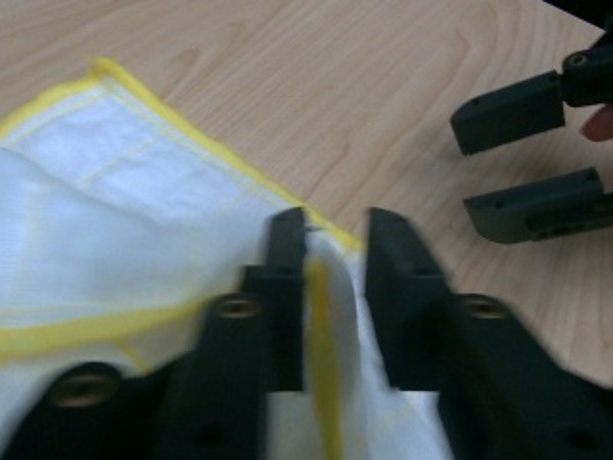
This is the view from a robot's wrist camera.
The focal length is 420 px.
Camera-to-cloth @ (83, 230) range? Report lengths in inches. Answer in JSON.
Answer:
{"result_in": 5.6}
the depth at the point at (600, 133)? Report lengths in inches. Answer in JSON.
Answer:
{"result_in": 6.8}
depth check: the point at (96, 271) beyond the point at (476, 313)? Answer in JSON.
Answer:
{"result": true}
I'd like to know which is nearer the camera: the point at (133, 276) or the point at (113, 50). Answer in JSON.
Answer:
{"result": "point at (133, 276)"}
